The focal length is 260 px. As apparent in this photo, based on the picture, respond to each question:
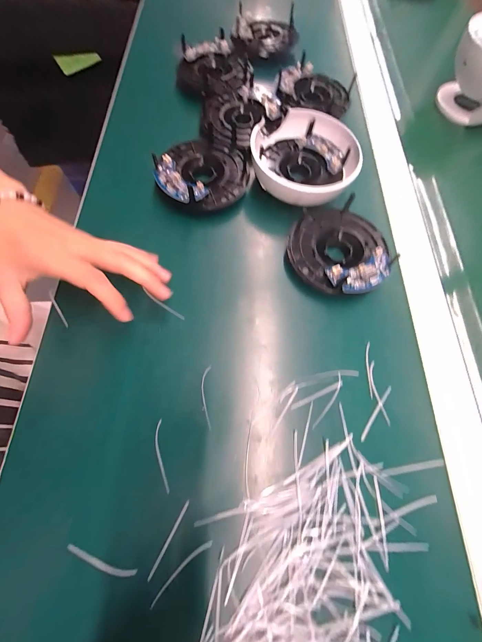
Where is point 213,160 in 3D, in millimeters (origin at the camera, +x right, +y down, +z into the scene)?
(-31, -183, 299)

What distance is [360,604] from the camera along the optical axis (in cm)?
17.6

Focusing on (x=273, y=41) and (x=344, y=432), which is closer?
(x=344, y=432)

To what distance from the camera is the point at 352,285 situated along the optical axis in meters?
0.239

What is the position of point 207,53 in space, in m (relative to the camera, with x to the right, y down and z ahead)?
(-0.046, -0.372, 0.364)

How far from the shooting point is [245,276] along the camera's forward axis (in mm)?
264

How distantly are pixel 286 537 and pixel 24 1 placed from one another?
107.1 cm

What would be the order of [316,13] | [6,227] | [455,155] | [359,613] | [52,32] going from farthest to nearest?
[52,32] > [316,13] > [455,155] > [6,227] > [359,613]

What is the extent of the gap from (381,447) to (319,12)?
83.6 centimetres

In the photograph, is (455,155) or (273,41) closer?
(273,41)

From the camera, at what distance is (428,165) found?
1.590ft

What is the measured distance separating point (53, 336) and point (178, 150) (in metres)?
0.246

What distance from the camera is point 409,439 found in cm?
21.7

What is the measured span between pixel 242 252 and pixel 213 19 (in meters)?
0.699

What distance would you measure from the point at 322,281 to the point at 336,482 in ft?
0.552

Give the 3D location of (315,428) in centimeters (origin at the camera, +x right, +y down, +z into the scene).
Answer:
(6.1, 8.9, 21.6)

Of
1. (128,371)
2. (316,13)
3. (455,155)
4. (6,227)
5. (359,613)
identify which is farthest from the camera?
(316,13)

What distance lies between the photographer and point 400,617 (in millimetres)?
176

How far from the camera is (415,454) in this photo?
0.700 feet

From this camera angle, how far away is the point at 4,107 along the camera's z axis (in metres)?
0.737

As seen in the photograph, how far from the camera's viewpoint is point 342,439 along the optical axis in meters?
0.213

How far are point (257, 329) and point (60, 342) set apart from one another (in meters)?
0.197
